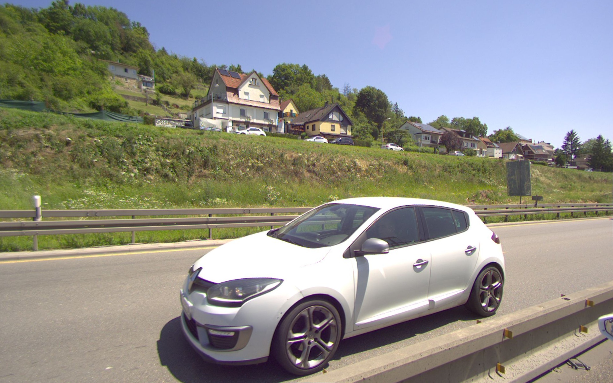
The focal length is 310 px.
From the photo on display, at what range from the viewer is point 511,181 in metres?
18.9

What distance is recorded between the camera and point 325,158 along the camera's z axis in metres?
34.1

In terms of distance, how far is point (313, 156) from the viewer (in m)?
31.9

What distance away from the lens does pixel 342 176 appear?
31048 mm

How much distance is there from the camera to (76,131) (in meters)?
20.2

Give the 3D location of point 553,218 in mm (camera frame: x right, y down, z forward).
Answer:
(13932, 1374, 17917)

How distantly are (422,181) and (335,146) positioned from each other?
11638 mm

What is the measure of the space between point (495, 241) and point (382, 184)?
3021 centimetres

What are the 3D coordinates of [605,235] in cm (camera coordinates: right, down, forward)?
(1103, 148, 1168)

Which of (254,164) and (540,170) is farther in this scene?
(540,170)

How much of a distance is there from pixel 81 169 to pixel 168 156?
5.37 m

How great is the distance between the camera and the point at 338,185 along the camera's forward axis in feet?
98.8

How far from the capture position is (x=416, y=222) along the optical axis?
3570 mm

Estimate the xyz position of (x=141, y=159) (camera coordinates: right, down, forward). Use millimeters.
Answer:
(-10808, -2147, 20332)

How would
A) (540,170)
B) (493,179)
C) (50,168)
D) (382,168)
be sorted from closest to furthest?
(50,168)
(382,168)
(493,179)
(540,170)

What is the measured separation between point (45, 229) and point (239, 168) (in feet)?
55.8

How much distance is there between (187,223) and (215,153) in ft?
57.5

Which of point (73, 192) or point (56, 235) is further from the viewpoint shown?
point (73, 192)

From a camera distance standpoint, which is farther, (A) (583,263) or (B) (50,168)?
(B) (50,168)

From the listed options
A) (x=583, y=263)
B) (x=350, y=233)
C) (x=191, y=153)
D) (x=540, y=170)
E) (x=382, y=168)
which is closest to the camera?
(x=350, y=233)

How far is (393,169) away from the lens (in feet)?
128

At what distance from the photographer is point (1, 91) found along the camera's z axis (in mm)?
33132

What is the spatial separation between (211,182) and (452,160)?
44.9m
